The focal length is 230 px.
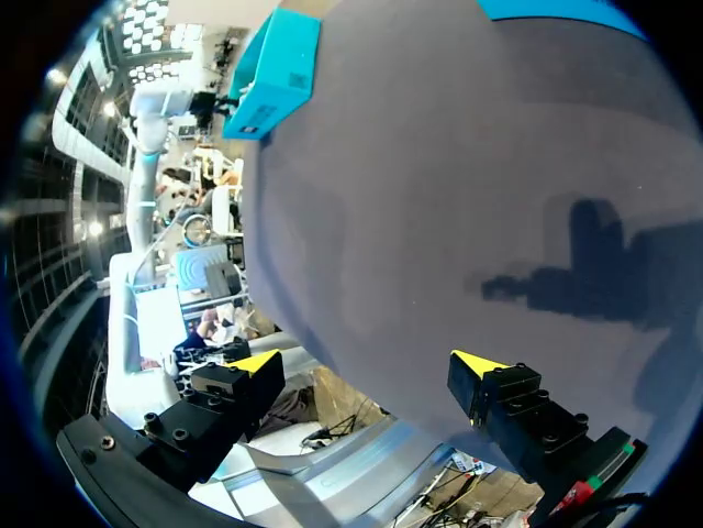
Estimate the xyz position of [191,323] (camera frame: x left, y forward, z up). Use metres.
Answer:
(4.024, 4.077, -1.227)

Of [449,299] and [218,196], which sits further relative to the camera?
[218,196]

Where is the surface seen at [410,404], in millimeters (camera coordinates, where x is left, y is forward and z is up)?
(-74, 346, -230)

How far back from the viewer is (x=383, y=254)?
0.336 meters

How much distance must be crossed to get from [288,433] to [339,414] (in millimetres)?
987

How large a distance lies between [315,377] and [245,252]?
6.654 feet

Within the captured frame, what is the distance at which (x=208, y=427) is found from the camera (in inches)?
1.76

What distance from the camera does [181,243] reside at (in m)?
2.593

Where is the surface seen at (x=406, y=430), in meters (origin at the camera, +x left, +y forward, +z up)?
(-0.128, 0.607, -0.515)

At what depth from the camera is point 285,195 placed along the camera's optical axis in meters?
0.540

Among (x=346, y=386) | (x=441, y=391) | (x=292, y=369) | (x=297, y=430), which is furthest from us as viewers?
(x=297, y=430)

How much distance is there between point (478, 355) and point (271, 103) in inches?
25.01

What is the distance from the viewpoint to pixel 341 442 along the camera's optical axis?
2.086 feet

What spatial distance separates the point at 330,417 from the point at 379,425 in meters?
2.203

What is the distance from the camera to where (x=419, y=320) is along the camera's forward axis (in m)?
0.310

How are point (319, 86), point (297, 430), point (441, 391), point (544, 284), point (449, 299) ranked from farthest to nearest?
1. point (297, 430)
2. point (319, 86)
3. point (441, 391)
4. point (449, 299)
5. point (544, 284)

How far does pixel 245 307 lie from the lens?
393.2 centimetres

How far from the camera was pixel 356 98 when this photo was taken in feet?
1.038

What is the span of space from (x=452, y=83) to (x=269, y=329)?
3963 mm

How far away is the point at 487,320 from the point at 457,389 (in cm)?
16.4

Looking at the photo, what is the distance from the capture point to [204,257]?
8.813 feet

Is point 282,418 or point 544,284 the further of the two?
point 282,418

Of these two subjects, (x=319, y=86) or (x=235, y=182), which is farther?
(x=235, y=182)
